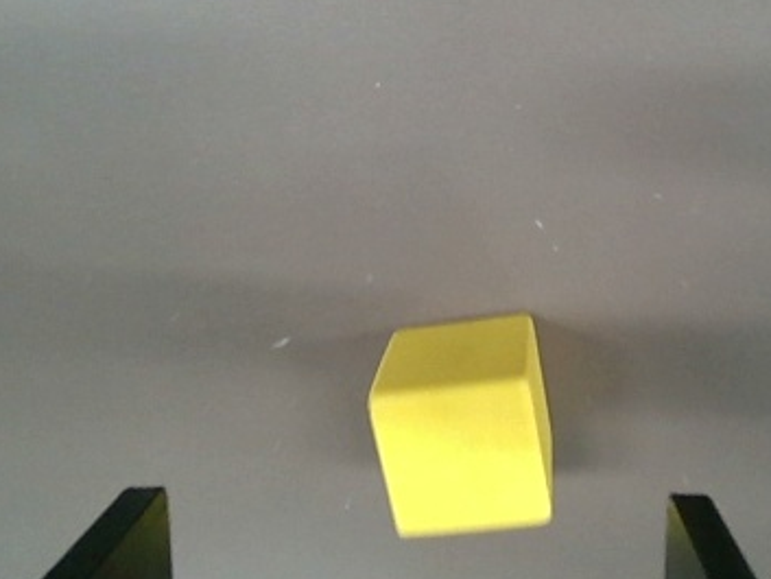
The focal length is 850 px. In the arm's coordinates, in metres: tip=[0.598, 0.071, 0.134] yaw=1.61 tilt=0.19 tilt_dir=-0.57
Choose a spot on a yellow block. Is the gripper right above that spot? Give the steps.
Yellow block: at (459, 411)
Where the gripper would land: (486, 280)
Error right in the picture: about -0.004 m
Error up in the picture: about -0.023 m
Picture right, in the arm's axes = (cos(yaw), sin(yaw)) = (cos(1.61), sin(1.61)) = (-0.039, 0.999)
Picture up, in the arm's axes = (-sin(yaw), cos(yaw)) = (-0.999, -0.039)
Move = error right * picture right + error up * picture up = -0.004 * (-0.039, 0.999) + (-0.023) * (-0.999, -0.039) = (0.023, -0.003) m
Goal = tip + move = (0.598, 0.071) + (0.023, -0.003) = (0.621, 0.068) m
Length of the move = sqrt(0.023^2 + (-0.003)^2) = 0.023 m
Lined up (within 0.02 m)? 0.023 >= 0.02, so no
